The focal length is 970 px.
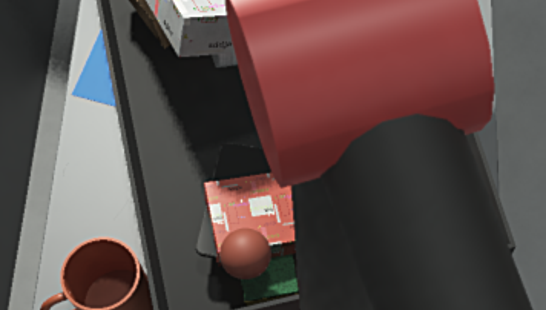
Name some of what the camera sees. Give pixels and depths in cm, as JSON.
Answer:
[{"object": "ball", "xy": [246, 253], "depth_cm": 105.0}]

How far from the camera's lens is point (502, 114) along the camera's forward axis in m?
2.01

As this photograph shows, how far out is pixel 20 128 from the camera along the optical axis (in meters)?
1.93

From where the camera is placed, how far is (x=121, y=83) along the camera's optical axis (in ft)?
4.08

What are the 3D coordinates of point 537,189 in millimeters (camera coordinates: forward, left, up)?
(1935, -540, -70)

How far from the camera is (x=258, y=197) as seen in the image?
1139mm

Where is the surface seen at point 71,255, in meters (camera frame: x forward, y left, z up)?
(1.086, 0.219, -0.111)

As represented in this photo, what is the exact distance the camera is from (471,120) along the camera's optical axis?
14.54 inches

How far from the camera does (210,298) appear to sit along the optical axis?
1.17m

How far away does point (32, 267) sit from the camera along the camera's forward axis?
6.286 ft

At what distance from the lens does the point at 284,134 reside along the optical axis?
0.35 metres
